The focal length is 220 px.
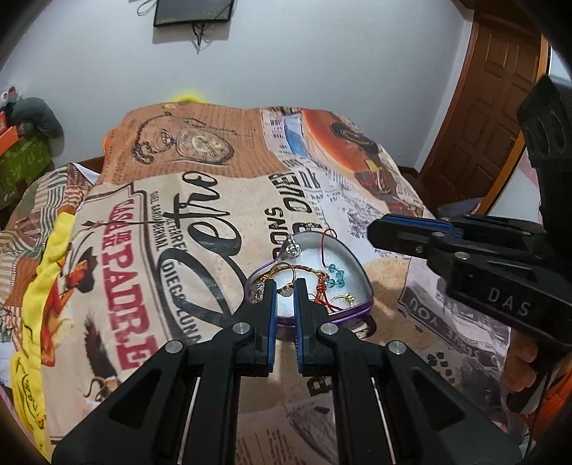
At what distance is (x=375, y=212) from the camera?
33.4 cm

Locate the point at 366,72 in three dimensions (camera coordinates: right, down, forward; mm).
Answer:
(536, -1070, 1131)

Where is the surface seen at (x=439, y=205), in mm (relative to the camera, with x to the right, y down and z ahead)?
(1397, -233, 1658)

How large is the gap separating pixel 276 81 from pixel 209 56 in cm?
42.3

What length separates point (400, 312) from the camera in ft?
0.578

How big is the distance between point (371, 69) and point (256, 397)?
1685 mm

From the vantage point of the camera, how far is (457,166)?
56.74 inches

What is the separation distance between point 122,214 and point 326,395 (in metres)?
0.302

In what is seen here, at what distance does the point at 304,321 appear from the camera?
0.085 meters

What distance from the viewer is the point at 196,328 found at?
0.533 feet

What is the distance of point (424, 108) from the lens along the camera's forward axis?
1441 mm

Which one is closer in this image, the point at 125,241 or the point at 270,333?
the point at 270,333

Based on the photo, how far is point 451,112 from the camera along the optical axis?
134.7 cm

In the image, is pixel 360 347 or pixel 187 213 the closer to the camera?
pixel 360 347

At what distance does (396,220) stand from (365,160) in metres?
0.473

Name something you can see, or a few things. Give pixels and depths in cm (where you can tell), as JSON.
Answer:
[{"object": "bed", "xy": [200, 200], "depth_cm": 28.0}, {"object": "red cord bracelet", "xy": [324, 292]}, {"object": "clear-stone ring", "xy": [292, 249]}, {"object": "gold ring", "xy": [286, 292]}, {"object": "purple heart-shaped tin", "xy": [363, 279], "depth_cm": 16.6}]

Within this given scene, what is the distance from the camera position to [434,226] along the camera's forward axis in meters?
0.107
